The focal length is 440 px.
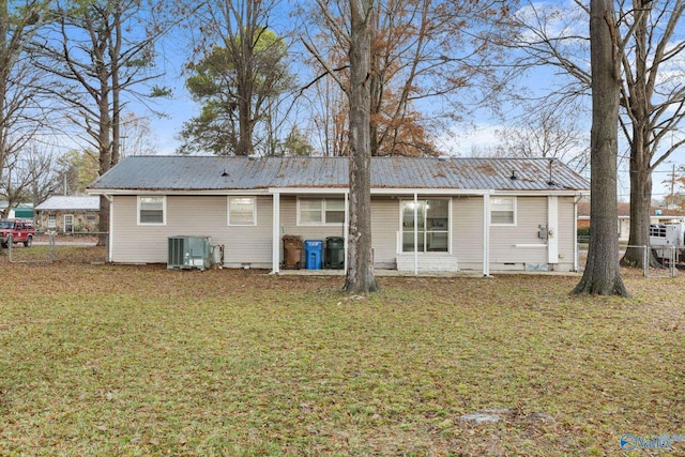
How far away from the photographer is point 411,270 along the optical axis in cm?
1352

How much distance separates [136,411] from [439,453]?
236 cm

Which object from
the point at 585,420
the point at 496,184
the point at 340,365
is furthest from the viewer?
the point at 496,184

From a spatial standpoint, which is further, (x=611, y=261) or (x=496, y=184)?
(x=496, y=184)

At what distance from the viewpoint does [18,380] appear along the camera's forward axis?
420cm

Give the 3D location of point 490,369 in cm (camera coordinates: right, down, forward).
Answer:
(155, 147, 461)

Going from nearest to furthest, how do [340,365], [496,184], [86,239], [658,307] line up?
1. [340,365]
2. [658,307]
3. [496,184]
4. [86,239]

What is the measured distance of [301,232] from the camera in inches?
560

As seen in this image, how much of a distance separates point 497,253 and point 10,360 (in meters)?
12.7

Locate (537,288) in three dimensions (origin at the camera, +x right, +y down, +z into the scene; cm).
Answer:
(465, 143, 1053)

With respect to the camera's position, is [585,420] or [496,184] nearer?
[585,420]

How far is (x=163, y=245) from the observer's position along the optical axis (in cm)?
1450

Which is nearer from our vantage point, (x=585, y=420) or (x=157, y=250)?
(x=585, y=420)

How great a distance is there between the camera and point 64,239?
108 feet

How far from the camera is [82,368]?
4.56 m

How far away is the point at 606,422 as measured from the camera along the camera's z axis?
3.36 metres

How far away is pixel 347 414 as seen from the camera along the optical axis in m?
3.50

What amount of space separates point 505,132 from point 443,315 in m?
17.3

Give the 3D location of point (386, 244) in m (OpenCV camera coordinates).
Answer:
(1.42, 0.51, 14.14)

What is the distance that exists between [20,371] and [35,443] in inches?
73.1

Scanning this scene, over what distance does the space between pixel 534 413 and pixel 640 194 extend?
15.2 metres

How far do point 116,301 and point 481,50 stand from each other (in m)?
16.7

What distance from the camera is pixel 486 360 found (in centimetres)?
494
